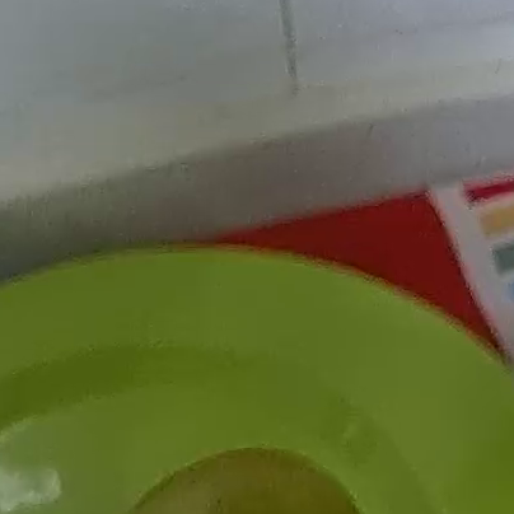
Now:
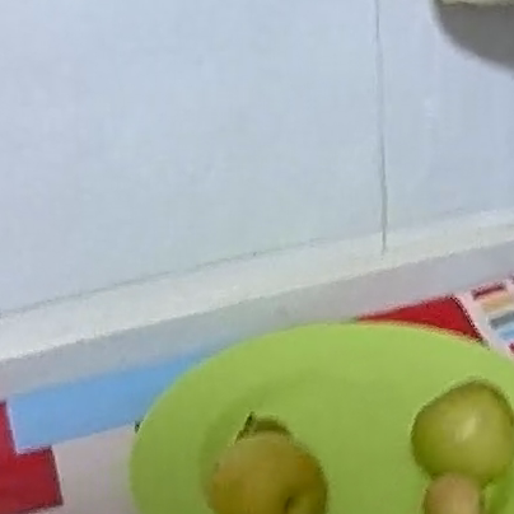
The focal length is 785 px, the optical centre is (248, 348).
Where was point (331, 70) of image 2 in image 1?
out of view
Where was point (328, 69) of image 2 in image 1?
out of view
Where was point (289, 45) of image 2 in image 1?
out of view
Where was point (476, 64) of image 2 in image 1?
out of view
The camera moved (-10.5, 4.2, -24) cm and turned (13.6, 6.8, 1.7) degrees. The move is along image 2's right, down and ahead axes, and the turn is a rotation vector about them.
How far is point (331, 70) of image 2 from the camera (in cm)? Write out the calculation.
Same point in image 1: out of view, so can't triangulate
Depth by eye ≈ 42.9 cm
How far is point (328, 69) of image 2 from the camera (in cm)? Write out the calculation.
Same point in image 1: out of view, so can't triangulate
Depth by eye ≈ 42.8 cm
